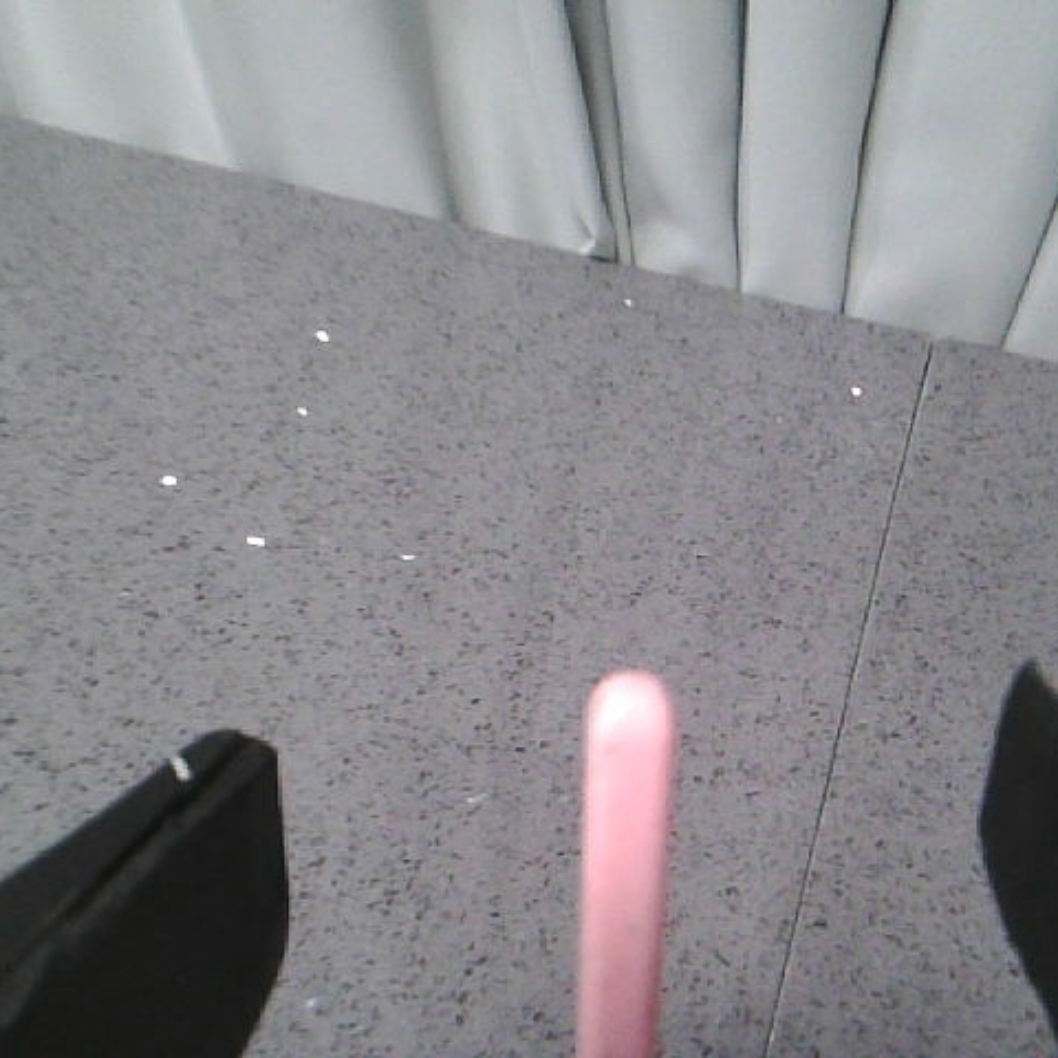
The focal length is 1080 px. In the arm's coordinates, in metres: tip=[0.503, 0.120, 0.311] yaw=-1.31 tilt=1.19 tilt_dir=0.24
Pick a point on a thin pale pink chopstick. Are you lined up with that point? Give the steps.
Thin pale pink chopstick: at (629, 726)
Going straight down, the gripper lands: below the picture
Error right in the picture ≈ -0.002 m
Error up in the picture ≈ -0.008 m (measured in the arm's xy plane; from this camera angle, the point appears above the landing spot)
Picture right, in the arm's axes = (cos(yaw), sin(yaw)) = (cos(-1.31), sin(-1.31)) = (0.258, -0.966)
Picture up, in the arm's axes = (-sin(yaw), cos(yaw)) = (0.966, 0.258)
Move = error right × picture right + error up × picture up = -0.002 × (0.258, -0.966) + (-0.008) × (0.966, 0.258) = (-0.008, 0.000) m
Goal = tip + move = (0.503, 0.120) + (-0.008, 0.000) = (0.495, 0.120) m
Distance to move = √((-0.008)² + 0.000²) = 0.008 m
Lined up (within 0.02 m)? 0.008 < 0.02, so yes
